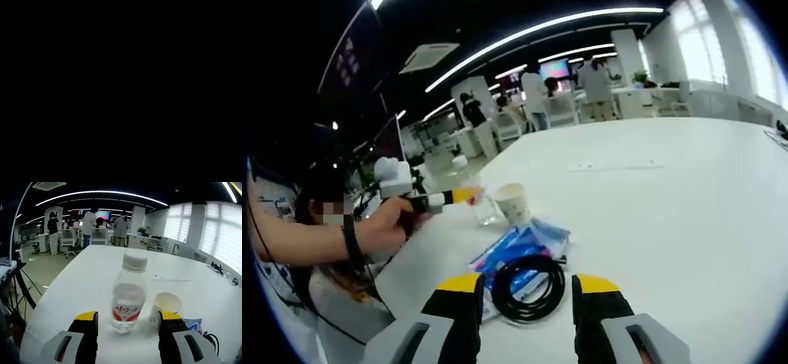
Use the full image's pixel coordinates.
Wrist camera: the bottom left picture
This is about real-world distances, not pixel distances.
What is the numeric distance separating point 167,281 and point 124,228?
2.526 metres

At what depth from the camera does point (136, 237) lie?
3.068 metres

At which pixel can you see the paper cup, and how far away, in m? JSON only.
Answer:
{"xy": [167, 307], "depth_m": 0.161}

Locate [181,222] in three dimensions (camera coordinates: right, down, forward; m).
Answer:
(2.523, -2.127, 2.761)

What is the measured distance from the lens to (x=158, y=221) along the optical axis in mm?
4534

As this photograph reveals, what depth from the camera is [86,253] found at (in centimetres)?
64.4

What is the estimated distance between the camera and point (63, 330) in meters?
0.156

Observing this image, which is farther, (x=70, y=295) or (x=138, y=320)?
(x=70, y=295)

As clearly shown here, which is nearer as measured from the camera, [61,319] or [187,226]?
[61,319]

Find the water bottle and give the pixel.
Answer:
(128, 294)

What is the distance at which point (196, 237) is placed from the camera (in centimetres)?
206.5

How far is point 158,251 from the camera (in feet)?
9.555

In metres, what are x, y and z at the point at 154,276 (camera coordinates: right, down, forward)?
(0.173, 0.019, 0.443)

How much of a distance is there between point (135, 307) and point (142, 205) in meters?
6.662

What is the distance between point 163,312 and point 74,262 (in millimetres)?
515

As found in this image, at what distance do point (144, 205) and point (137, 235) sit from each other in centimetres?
312.6

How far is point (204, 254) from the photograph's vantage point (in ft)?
5.933

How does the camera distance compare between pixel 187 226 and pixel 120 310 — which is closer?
pixel 120 310

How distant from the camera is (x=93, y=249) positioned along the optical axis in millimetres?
756
